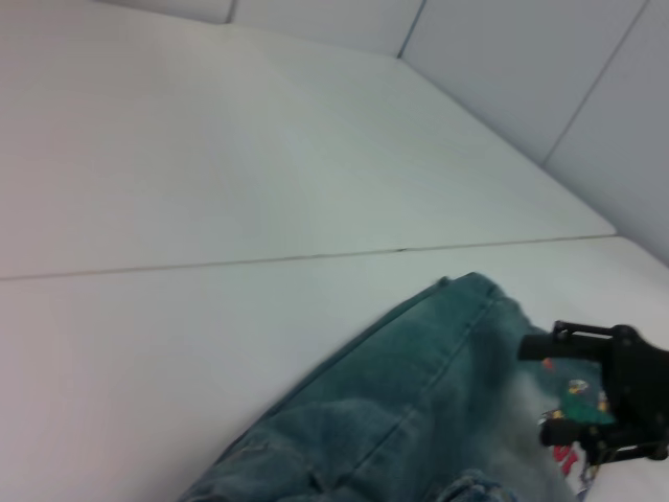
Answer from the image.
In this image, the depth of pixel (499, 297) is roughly 611 millimeters.
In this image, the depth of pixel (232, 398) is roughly 417 millimeters.
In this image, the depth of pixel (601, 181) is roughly 1020 millimeters.
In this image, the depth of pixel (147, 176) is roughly 597 millimeters.
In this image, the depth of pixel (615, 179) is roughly 1003 millimeters.
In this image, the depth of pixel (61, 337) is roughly 406 millimeters.
